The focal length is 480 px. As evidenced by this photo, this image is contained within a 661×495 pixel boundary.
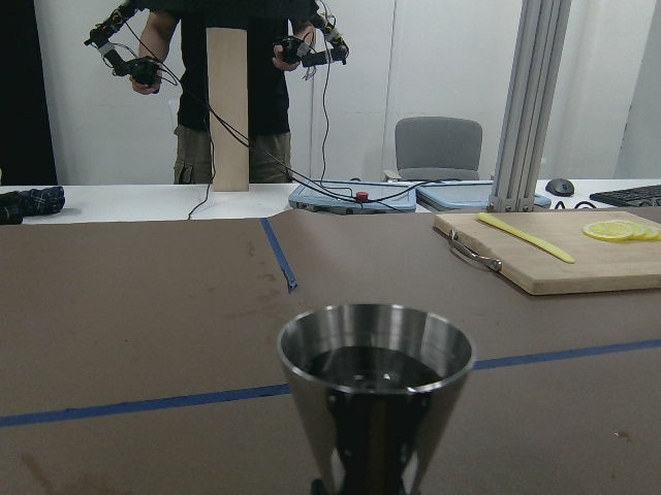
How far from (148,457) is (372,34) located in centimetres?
257.0

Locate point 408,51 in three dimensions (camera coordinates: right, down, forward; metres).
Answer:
(0.415, -1.072, 2.577)

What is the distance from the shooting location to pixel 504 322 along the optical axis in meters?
0.427

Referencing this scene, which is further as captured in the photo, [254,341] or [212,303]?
[212,303]

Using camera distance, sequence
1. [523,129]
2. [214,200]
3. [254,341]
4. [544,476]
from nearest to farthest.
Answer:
[544,476], [254,341], [523,129], [214,200]

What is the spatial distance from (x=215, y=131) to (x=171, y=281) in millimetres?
815

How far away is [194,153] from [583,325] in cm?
139.6

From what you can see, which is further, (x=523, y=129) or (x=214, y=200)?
(x=214, y=200)

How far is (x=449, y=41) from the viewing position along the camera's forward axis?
2622 millimetres

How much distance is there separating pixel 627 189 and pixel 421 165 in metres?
1.069

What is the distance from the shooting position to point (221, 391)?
0.318 meters

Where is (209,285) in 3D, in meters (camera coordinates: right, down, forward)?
(-0.120, 0.034, 0.472)

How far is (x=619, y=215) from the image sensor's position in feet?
2.399

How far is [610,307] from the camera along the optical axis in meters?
0.464

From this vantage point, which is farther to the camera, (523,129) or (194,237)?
(523,129)

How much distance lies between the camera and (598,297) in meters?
0.485

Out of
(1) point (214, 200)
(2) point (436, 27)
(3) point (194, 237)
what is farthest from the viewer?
(2) point (436, 27)

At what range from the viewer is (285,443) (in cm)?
27.6

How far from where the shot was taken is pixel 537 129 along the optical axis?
719 millimetres

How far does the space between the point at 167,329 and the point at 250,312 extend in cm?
7.0

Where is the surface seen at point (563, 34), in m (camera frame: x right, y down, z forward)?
(0.329, -0.306, 0.678)

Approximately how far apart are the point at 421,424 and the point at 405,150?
2279mm

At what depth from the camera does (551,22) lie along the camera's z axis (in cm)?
66.6
